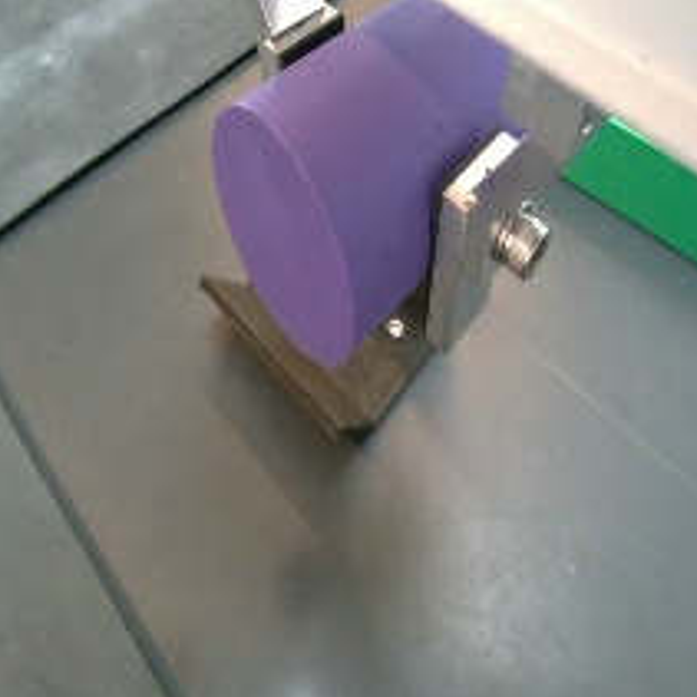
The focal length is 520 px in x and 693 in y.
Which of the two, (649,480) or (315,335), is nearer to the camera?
(315,335)

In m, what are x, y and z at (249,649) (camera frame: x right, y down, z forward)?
(-0.049, 0.112, 0.257)

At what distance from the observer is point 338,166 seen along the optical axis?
0.360 ft

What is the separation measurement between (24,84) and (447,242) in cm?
41.1

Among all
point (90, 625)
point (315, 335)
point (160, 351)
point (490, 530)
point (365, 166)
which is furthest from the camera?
point (160, 351)

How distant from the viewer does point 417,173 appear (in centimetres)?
11.9

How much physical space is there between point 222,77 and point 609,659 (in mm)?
444

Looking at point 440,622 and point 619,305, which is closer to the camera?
point 440,622

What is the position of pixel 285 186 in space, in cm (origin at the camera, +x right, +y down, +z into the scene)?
(-1.4, -2.7, 11.4)

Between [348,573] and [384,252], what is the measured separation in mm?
186

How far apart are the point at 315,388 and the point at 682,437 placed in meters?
0.214

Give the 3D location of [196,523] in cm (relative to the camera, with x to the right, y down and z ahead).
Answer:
(-8.4, 7.3, 28.6)

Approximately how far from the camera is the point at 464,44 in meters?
0.125

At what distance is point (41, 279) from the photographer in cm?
37.0

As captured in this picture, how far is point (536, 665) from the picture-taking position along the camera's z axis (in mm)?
247

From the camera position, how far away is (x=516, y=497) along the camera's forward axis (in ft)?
0.934

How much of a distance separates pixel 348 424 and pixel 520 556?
0.104m

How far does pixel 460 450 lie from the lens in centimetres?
29.9

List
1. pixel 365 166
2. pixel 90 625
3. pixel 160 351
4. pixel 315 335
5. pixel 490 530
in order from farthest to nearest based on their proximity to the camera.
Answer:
pixel 160 351
pixel 490 530
pixel 90 625
pixel 315 335
pixel 365 166

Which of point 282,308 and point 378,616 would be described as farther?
point 378,616

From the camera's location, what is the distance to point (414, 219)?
121mm

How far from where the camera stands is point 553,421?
0.304 meters

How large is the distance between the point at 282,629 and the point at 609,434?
7.95 inches
